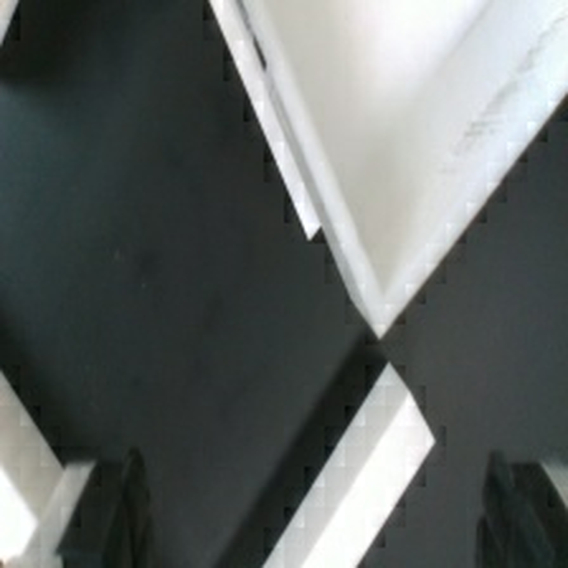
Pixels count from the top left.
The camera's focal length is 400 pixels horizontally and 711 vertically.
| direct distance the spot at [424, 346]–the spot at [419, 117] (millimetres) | 126 |
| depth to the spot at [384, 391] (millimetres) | 219 |
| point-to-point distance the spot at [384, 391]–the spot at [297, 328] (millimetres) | 51 |
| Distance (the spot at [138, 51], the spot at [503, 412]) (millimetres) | 233 |
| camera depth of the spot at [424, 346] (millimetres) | 230 |
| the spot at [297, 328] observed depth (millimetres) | 222 |
